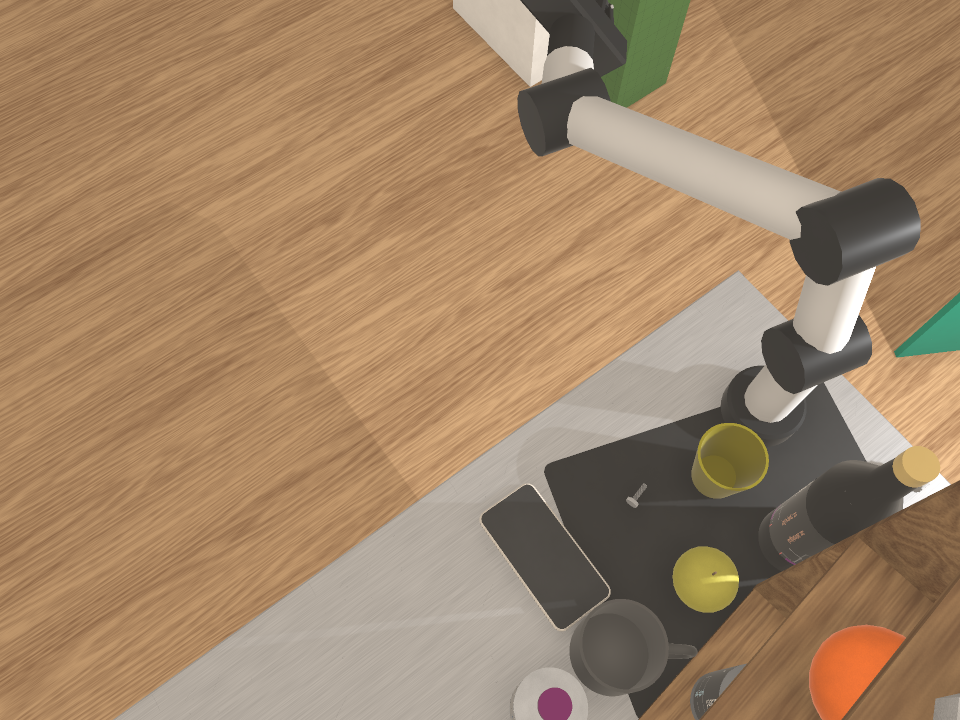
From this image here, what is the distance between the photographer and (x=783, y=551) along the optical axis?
0.896m

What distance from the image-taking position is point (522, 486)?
0.969 m

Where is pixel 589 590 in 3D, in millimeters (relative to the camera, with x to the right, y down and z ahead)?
(119, 251, 922)

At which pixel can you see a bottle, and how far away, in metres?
[842,505], 0.761 metres

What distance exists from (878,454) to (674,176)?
0.450m

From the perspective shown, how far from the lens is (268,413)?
1650 mm

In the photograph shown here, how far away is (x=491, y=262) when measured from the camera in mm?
1788

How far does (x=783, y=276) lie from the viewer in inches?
70.04

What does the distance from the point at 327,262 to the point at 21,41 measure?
0.984m

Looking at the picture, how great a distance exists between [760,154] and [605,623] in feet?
4.387

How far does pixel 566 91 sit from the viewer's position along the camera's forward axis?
33.61 inches

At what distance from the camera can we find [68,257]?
1.787m

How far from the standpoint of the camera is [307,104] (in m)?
1.953

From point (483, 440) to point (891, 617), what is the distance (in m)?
1.028

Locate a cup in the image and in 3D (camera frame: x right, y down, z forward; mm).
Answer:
(729, 461), at (291, 118, 985)

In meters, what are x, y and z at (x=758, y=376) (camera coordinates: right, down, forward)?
(0.310, 0.018, 0.942)

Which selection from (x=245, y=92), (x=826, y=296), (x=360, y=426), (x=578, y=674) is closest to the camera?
(x=826, y=296)

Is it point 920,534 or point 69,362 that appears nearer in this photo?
point 920,534

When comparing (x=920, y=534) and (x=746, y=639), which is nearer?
(x=920, y=534)
